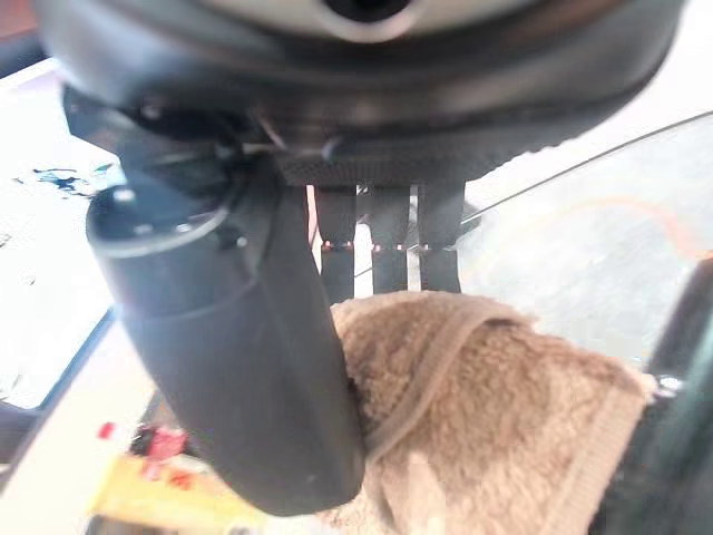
Of the spot at (702, 408) and the spot at (431, 319), the one with the larger depth is the spot at (702, 408).
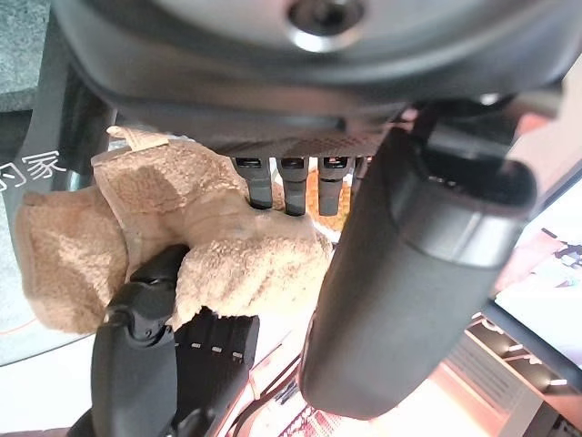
Of the spot at (169, 198) and the spot at (74, 71), the one with the larger depth is the spot at (74, 71).
